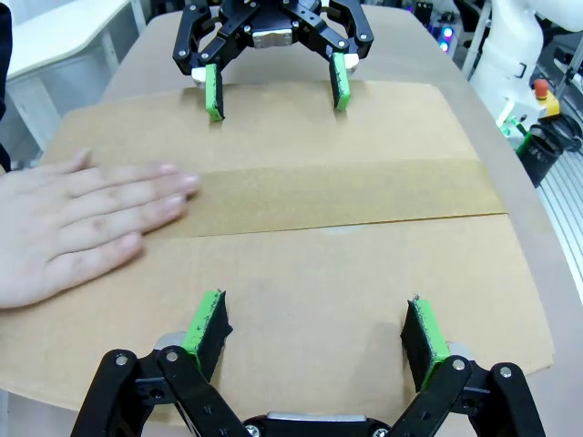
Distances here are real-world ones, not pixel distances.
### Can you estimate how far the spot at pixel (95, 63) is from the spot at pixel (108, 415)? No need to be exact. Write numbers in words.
Forty-four inches

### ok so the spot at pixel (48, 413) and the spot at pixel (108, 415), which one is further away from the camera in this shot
The spot at pixel (48, 413)

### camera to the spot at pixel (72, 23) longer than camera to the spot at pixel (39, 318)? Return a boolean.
True

